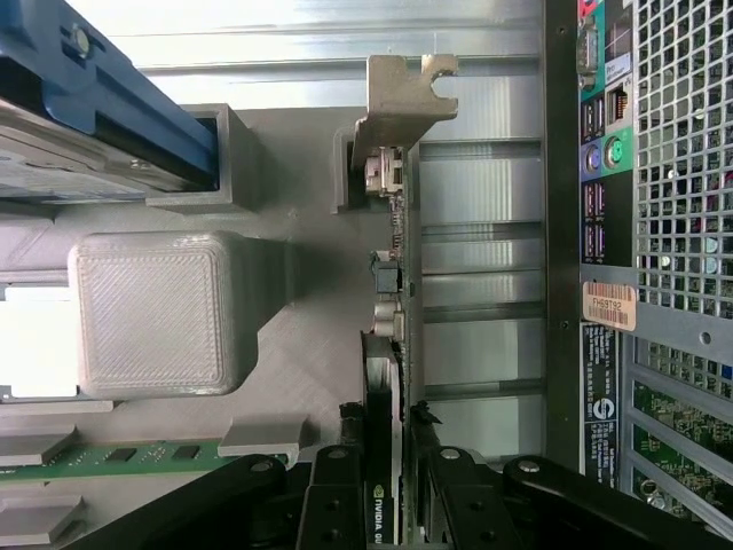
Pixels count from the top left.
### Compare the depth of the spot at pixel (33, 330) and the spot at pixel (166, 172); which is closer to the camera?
spot at pixel (166, 172)

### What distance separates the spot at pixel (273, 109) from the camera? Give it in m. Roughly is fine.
0.21

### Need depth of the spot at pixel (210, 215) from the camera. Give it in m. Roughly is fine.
0.21

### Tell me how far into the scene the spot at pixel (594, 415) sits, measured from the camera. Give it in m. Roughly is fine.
0.21

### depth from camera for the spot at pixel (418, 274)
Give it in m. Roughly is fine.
0.22

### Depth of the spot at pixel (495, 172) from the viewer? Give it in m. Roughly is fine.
0.22

